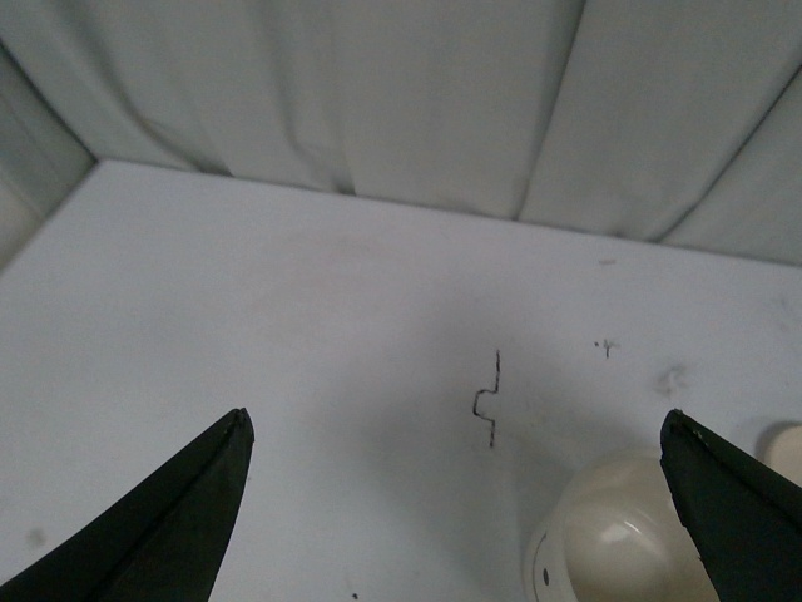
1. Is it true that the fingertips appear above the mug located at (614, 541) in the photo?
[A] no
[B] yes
[B]
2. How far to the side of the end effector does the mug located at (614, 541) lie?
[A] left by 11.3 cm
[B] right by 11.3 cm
[B]
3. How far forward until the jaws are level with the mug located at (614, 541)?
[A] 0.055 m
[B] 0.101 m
[B]
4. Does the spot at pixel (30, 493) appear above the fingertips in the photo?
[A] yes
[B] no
[B]
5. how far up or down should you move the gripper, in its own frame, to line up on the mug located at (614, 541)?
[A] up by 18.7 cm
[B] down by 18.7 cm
[B]
